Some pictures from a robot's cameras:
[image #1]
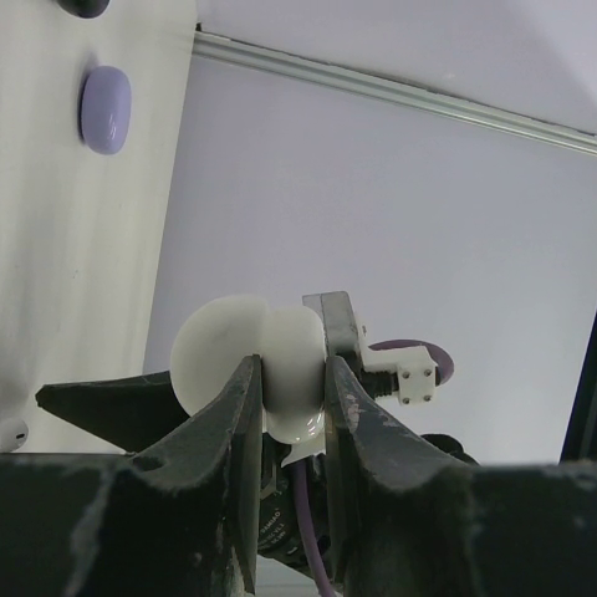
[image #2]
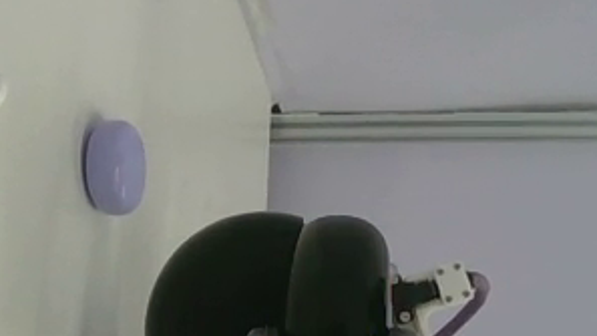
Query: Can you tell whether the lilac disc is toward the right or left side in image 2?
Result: left
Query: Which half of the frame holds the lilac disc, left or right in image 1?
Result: left
